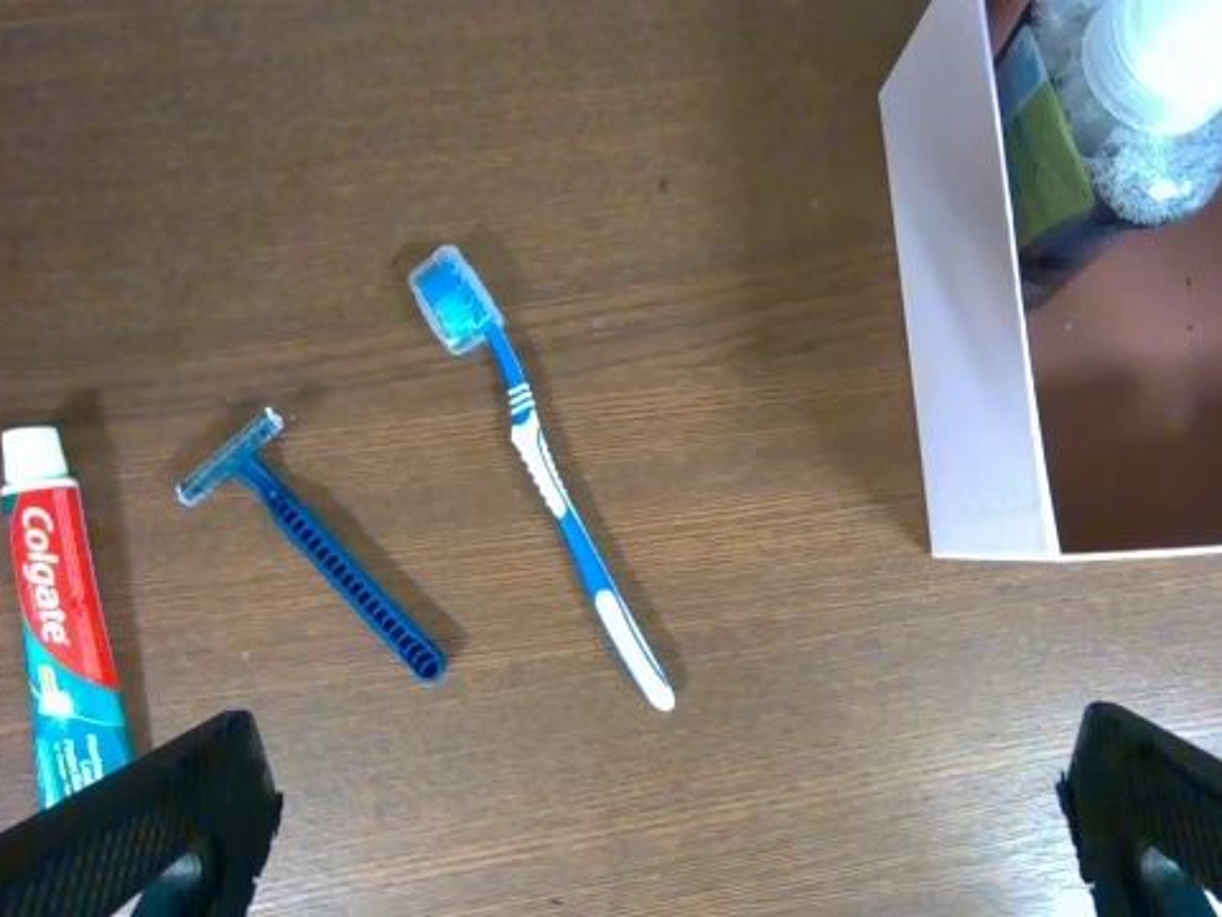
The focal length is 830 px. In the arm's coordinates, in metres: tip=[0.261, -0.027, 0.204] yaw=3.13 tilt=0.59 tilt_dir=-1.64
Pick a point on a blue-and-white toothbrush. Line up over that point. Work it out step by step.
Blue-and-white toothbrush: pixel (451, 294)
Where the gripper would land: (650, 626)
Offset right in the picture ~ -0.076 m
Offset up in the picture ~ 0.121 m
Picture right, in the arm's axes = (cos(yaw), sin(yaw)) = (cos(3.13), sin(3.13)) = (-1.000, 0.012)
Picture up, in the arm's axes = (-sin(yaw), cos(yaw)) = (-0.012, -1.000)
Move = offset right * picture right + offset up * picture up = -0.076 * (-1.000, 0.012) + 0.121 * (-0.012, -1.000) = (0.075, -0.122) m
New position = tip + move = (0.261, -0.027) + (0.075, -0.122) = (0.336, -0.149) m
Distance to move = sqrt(0.075**2 + (-0.122)**2) = 0.143 m
Lined up before moving (within 0.02 m)? 0.143 >= 0.02, so no
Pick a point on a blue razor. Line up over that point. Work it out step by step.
Blue razor: pixel (235, 462)
Where the gripper would land: (650, 626)
Offset right in the picture ~ -0.152 m
Offset up in the picture ~ 0.057 m
Picture right, in the arm's axes = (cos(yaw), sin(yaw)) = (cos(3.13), sin(3.13)) = (-1.000, 0.012)
Picture up, in the arm's axes = (-sin(yaw), cos(yaw)) = (-0.012, -1.000)
Move = offset right * picture right + offset up * picture up = -0.152 * (-1.000, 0.012) + 0.057 * (-0.012, -1.000) = (0.151, -0.059) m
New position = tip + move = (0.261, -0.027) + (0.151, -0.059) = (0.412, -0.086) m
Distance to move = sqrt(0.151**2 + (-0.059)**2) = 0.162 m
Lined up before moving (within 0.02 m)? 0.162 >= 0.02, so no
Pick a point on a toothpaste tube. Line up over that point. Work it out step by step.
Toothpaste tube: pixel (82, 739)
Where the gripper would land: (650, 626)
Offset right in the picture ~ -0.196 m
Offset up in the picture ~ -0.040 m
Picture right, in the arm's axes = (cos(yaw), sin(yaw)) = (cos(3.13), sin(3.13)) = (-1.000, 0.012)
Picture up, in the arm's axes = (-sin(yaw), cos(yaw)) = (-0.012, -1.000)
Move = offset right * picture right + offset up * picture up = -0.196 * (-1.000, 0.012) + (-0.040) * (-0.012, -1.000) = (0.196, 0.038) m
New position = tip + move = (0.261, -0.027) + (0.196, 0.038) = (0.457, 0.011) m
Distance to move = sqrt(0.196**2 + 0.038**2) = 0.200 m
Lined up before moving (within 0.02 m)? 0.200 >= 0.02, so no
